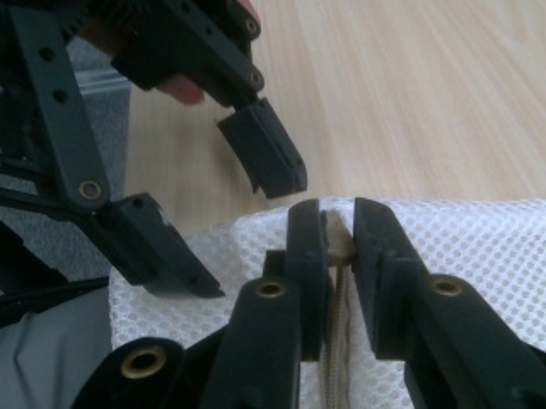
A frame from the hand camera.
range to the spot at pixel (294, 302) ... 6.4 centimetres
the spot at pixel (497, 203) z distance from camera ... 16.0 centimetres
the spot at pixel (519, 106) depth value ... 18.6 centimetres
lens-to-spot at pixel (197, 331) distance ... 13.0 centimetres
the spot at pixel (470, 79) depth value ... 19.8 centimetres
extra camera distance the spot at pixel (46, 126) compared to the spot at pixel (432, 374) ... 2.9 centimetres
